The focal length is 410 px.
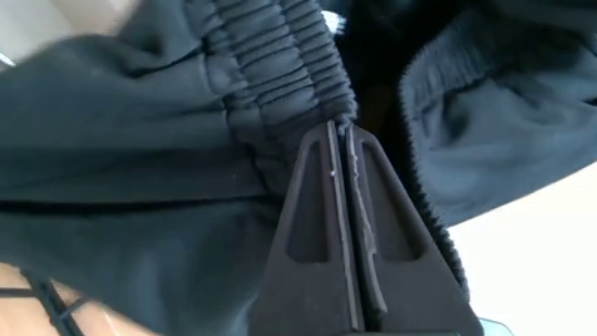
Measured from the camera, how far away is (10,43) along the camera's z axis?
0.744m

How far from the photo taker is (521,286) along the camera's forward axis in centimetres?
118.5

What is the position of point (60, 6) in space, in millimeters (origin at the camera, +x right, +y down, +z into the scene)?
(-470, -320, 808)

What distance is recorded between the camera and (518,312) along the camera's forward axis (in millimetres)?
1162

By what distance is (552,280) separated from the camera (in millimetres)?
1193

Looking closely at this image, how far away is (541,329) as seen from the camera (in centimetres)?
114.9

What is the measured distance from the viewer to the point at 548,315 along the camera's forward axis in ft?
3.812

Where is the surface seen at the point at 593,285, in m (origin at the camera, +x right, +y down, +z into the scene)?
(0.880, 0.350, 1.189)

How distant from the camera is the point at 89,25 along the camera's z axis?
0.867 m

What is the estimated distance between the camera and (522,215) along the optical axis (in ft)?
4.102

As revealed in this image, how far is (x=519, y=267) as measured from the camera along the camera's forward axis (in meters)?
1.201

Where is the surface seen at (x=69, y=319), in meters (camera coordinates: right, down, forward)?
(-0.635, 0.421, 1.156)
